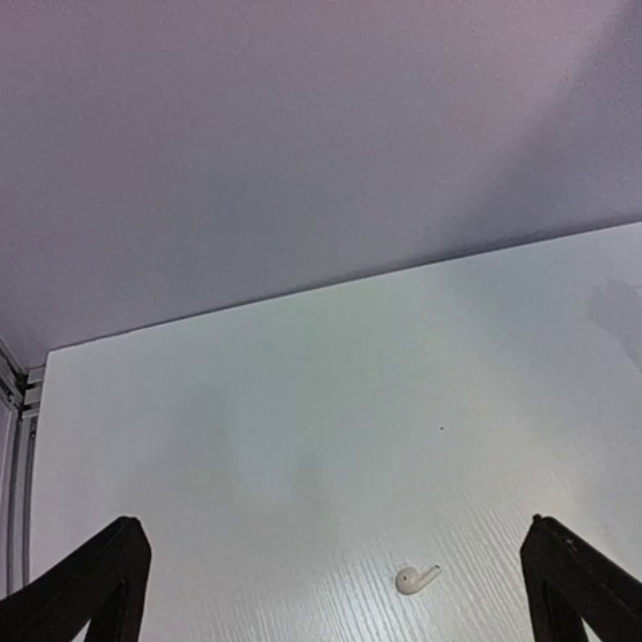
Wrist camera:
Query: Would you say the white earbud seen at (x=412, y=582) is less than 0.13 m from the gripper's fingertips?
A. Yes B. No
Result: B
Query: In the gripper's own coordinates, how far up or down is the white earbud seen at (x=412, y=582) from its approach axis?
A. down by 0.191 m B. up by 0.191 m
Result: A
